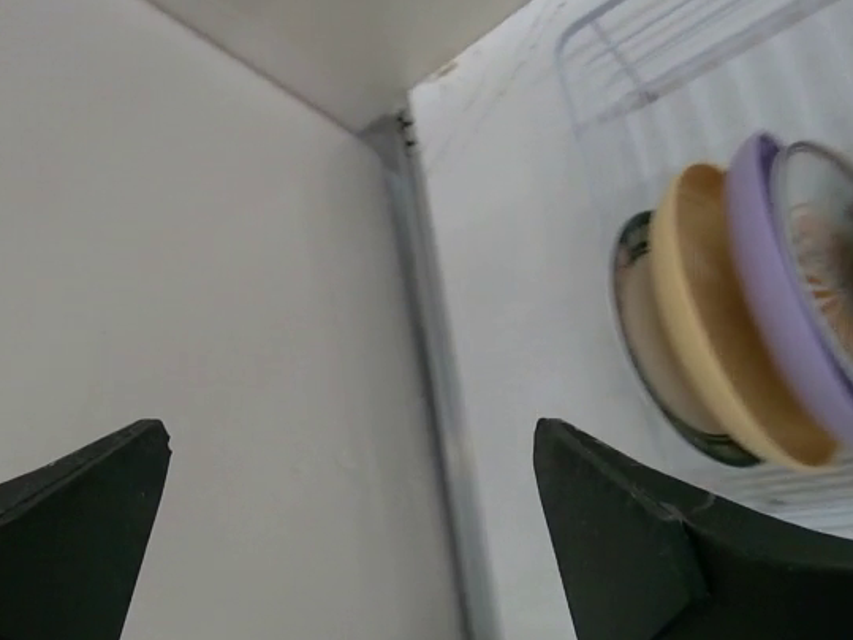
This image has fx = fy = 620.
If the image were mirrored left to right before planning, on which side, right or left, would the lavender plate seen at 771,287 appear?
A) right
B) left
B
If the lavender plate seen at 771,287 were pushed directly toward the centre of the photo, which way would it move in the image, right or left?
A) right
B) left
B
